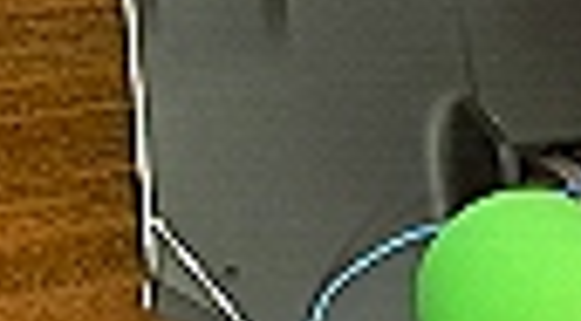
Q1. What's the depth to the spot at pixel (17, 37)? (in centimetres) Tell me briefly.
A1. 68.3 centimeters or so.

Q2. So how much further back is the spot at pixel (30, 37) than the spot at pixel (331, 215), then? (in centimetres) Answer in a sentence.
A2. I'd say 28.0 centimeters.

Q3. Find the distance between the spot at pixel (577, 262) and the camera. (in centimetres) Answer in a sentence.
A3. The spot at pixel (577, 262) sits about 12.5 centimeters away.

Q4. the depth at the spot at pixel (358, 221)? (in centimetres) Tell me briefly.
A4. Depth: 40.4 centimeters.

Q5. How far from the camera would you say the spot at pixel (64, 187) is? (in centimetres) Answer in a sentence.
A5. The depth is 68.6 centimeters.

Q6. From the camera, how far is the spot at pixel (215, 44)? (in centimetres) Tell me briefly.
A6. 41.5 centimeters.

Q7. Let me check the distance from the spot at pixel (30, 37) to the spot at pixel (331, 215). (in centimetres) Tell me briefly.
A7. About 44.3 centimeters apart.

